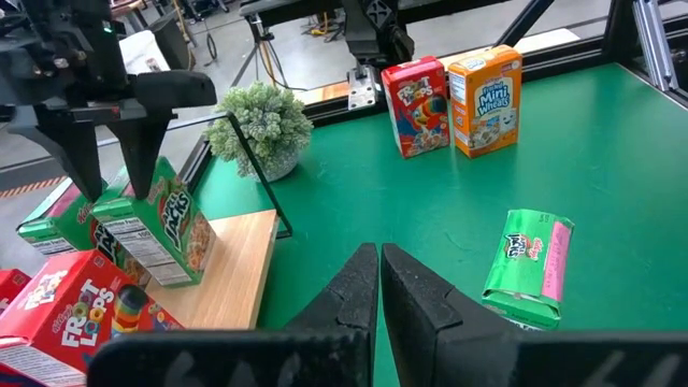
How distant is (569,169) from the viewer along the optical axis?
0.411 metres

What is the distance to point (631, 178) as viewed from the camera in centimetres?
37.7

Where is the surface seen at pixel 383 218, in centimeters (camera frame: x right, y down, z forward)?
(4.4, 2.7, 43.0)

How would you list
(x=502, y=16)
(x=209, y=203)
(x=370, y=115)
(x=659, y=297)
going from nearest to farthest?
1. (x=659, y=297)
2. (x=209, y=203)
3. (x=370, y=115)
4. (x=502, y=16)

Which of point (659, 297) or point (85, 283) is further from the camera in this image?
point (659, 297)

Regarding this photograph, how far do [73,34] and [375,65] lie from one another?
17.28 inches

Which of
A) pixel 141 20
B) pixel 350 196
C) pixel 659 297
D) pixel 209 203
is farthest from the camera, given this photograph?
pixel 141 20

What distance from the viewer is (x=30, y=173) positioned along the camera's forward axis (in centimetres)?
296.9

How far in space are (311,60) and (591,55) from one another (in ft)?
9.896

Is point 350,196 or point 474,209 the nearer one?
point 474,209

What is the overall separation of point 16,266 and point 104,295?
254.7cm

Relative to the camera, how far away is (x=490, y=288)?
199mm

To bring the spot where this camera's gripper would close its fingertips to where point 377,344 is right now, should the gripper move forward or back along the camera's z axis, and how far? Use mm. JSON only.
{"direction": "forward", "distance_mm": 204}

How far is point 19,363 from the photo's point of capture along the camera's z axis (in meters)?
0.216

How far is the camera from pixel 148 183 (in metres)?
0.302

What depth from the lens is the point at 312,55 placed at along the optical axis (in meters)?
3.371

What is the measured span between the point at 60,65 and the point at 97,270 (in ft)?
0.466

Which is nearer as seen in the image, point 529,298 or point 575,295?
point 529,298

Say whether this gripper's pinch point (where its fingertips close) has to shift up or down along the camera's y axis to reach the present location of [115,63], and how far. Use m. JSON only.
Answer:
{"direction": "up", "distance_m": 0.121}

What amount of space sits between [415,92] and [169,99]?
294 millimetres

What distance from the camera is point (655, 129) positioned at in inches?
16.62

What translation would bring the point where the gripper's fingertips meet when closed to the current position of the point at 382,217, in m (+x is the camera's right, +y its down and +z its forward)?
(0.033, 0.007, 0.322)

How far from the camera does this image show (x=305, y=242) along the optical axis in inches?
17.06

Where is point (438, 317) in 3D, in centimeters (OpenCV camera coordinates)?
(1.6, 2.2, 6.2)

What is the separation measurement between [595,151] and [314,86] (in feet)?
8.565

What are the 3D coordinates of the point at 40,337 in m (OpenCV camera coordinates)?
(-0.183, 0.084, 0.206)

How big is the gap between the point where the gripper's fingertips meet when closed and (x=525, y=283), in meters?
0.125
